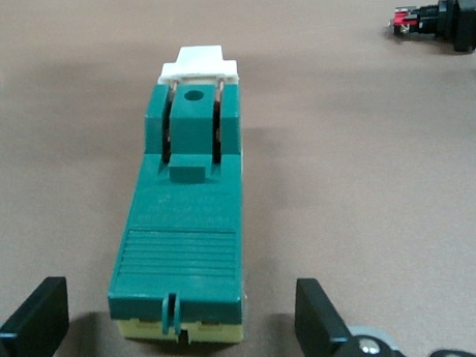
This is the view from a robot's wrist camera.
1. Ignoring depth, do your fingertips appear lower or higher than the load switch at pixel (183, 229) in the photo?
In the photo, the fingertips appear lower than the load switch at pixel (183, 229).
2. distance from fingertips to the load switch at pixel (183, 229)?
Looks like 1.6 inches.
